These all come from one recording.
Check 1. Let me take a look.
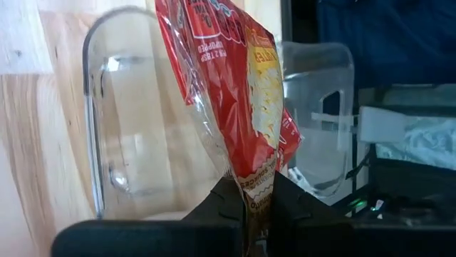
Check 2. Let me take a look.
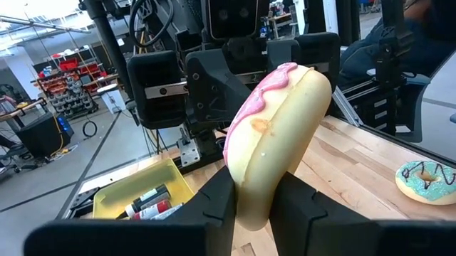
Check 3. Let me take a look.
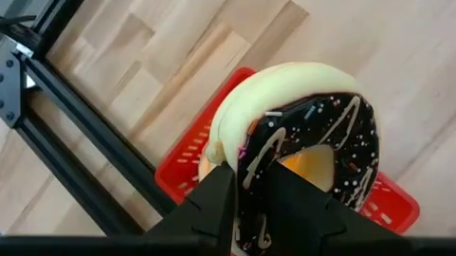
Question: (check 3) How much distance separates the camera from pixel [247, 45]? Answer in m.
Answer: Roughly 0.282 m from the viewpoint.

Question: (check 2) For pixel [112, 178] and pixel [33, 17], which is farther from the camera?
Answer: My answer is pixel [33, 17].

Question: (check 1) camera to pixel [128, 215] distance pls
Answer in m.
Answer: Close to 0.244 m.

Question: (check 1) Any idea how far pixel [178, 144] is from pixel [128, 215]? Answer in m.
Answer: 0.092 m

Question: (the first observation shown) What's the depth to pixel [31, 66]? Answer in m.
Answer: It's about 0.187 m away.

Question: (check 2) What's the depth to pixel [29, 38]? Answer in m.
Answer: I'd estimate 4.216 m.

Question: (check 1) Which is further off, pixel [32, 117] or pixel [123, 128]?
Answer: It's pixel [123, 128].

